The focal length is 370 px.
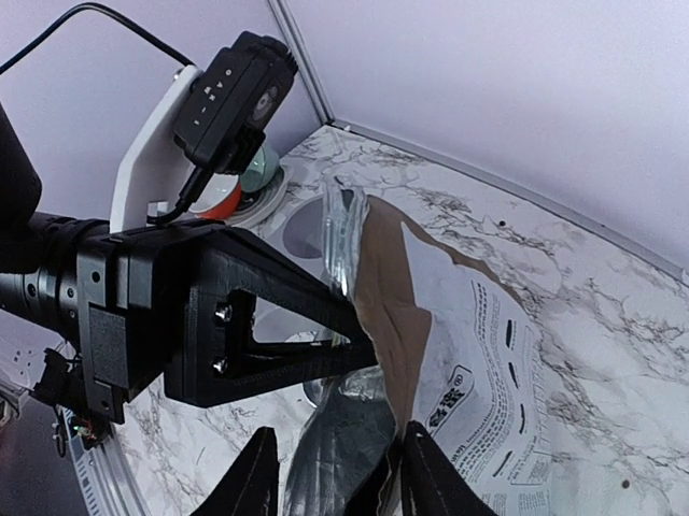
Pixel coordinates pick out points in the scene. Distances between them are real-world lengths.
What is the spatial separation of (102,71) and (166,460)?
65.2cm

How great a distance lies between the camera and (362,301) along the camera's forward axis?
0.407 ft

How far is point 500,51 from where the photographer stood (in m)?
0.402

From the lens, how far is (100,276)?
94 millimetres

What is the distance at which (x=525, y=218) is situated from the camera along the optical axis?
489 mm

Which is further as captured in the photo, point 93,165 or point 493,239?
point 93,165

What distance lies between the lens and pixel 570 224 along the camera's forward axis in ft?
1.497

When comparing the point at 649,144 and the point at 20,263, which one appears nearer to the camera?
the point at 20,263

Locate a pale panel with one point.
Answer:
(484,344)

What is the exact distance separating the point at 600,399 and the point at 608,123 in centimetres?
32.1

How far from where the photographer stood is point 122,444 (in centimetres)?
46.4

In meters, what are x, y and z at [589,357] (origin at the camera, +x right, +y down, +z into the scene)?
(0.289, 0.116, 0.344)

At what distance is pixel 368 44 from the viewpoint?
1.912 ft

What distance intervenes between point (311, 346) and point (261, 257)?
4.5 cm

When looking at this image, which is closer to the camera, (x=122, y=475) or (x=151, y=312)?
(x=151, y=312)

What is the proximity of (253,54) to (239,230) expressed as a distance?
0.237 feet

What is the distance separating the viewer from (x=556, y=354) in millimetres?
362

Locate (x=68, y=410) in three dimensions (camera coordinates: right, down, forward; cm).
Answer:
(-51.3, 29.8, 54.2)
